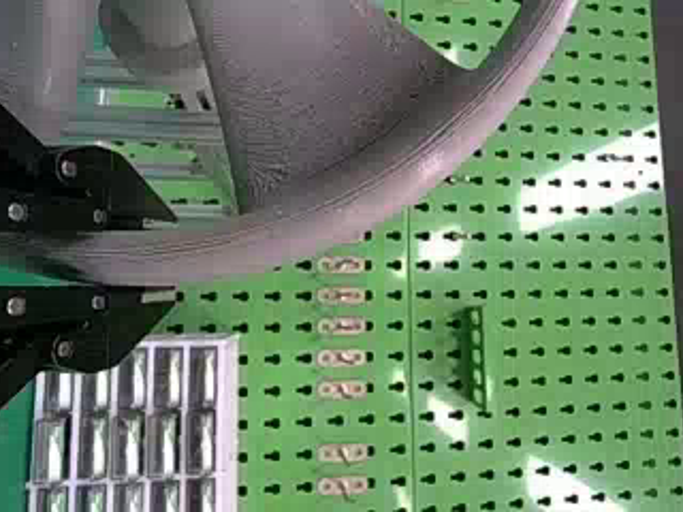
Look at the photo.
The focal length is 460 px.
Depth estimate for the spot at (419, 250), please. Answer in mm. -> 762 mm
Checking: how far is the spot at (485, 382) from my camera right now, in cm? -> 68.0 cm
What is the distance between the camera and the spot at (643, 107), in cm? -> 84.1 cm
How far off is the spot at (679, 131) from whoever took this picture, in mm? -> 938 mm
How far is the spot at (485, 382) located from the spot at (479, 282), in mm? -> 170 mm
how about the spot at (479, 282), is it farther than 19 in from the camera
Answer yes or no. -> yes
